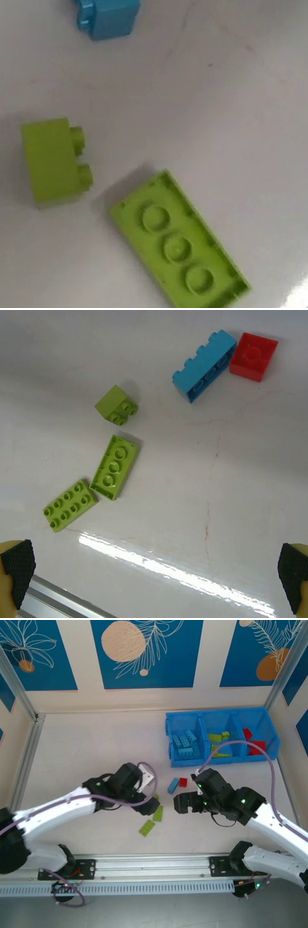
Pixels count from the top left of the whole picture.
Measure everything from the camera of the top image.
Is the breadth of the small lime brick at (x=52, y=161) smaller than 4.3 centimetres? Yes.
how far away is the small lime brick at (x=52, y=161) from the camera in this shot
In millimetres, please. 201 millimetres.
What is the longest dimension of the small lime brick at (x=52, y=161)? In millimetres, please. 33 millimetres.
